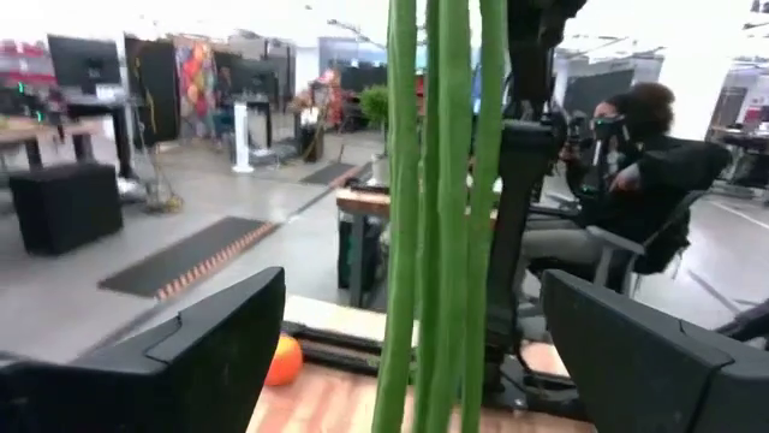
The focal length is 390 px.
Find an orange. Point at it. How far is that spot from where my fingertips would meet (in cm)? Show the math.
Where the fingertips would meet: at (423, 287), depth ≈ 11.0 cm
Orange: at (286, 359), depth ≈ 59.7 cm
Ahead = object depth − fingertip depth = 59.7 − 11.0 = 48.7 cm
Right of the fingertips ≈ -16.4 cm
Down from the fingertips ≈ 19.5 cm
Straight-line distance = √(ahead² + right² + down²) = √(48.7² + (-16.4)² + 19.5²) = 55.0 cm
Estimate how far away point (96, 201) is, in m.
2.924
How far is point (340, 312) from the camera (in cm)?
79.0
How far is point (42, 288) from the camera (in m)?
2.350
